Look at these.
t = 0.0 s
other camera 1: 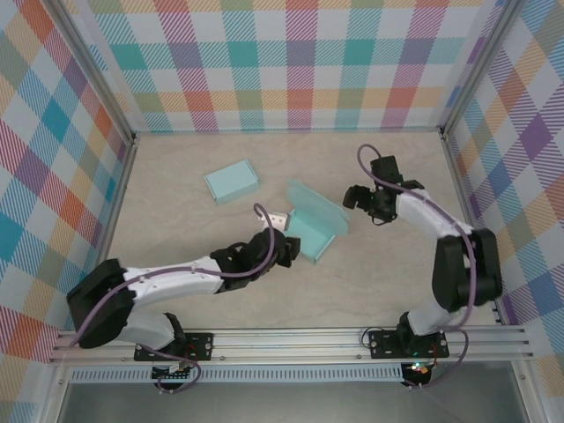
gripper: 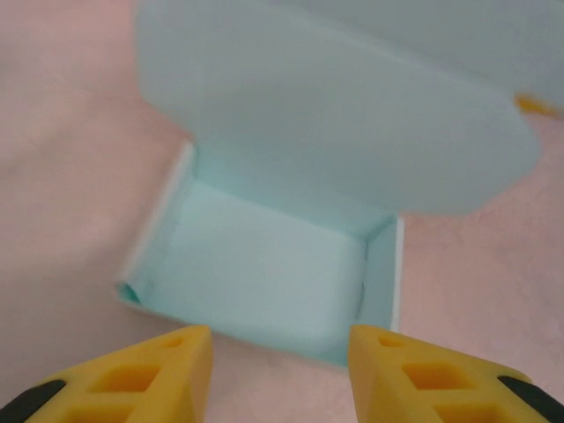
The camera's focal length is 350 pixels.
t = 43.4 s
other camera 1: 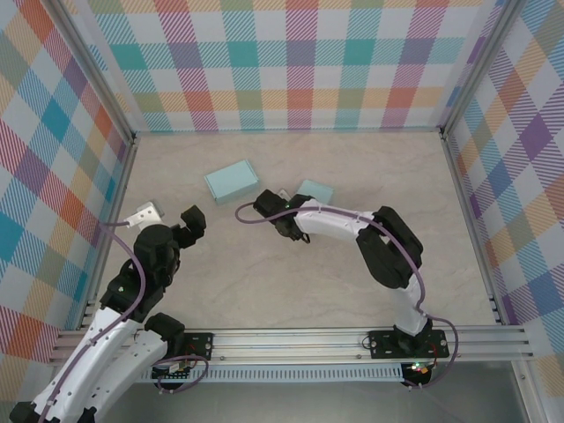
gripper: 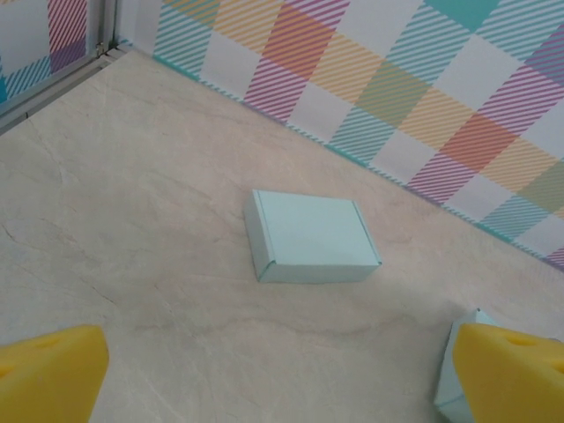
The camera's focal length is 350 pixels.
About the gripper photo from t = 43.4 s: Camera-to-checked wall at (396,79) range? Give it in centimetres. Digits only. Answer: 54.6
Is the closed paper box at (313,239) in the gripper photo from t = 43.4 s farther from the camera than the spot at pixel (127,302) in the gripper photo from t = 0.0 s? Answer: yes
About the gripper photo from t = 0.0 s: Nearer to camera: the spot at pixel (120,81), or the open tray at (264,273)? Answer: open tray at (264,273)
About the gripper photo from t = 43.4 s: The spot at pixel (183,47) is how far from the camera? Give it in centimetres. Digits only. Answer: 58.1
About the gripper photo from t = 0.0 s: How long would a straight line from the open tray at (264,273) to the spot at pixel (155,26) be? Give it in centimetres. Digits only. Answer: 15.6
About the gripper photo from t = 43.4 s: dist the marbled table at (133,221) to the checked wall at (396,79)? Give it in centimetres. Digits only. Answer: 44.5
